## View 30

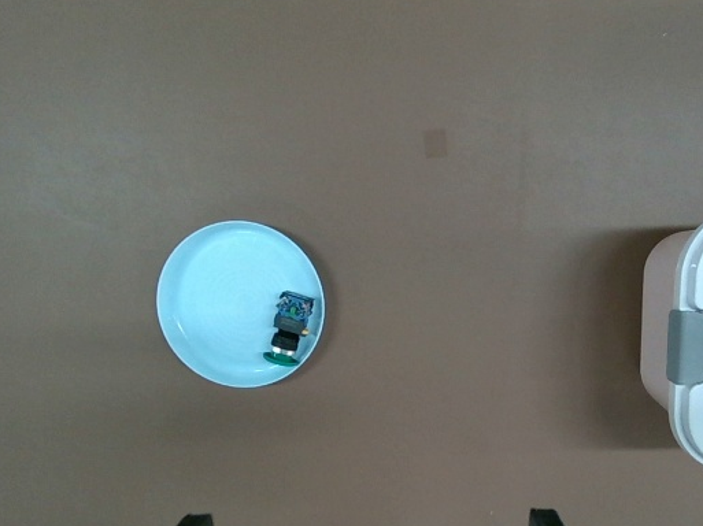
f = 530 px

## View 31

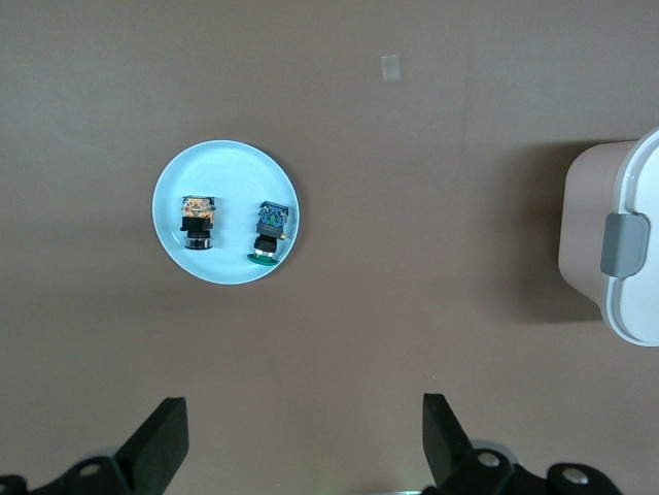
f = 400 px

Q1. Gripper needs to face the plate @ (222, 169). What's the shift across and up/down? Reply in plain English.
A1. Slide 130 mm to the left and 136 mm up.

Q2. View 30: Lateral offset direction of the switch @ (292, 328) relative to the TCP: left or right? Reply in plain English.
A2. The switch @ (292, 328)? left.

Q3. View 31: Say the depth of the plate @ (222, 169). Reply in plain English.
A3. Somewhere near 508 mm.

